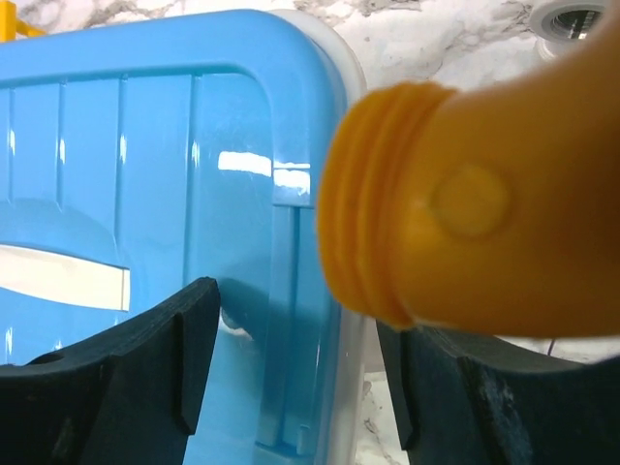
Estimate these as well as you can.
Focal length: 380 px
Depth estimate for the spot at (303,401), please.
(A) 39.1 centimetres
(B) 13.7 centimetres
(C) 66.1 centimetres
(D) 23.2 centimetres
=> (B)
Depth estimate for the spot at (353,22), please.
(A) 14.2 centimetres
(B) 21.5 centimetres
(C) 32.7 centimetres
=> (C)
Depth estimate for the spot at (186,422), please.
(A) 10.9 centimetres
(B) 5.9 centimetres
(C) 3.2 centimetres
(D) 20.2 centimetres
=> (A)
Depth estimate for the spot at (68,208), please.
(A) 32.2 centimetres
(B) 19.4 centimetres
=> (B)
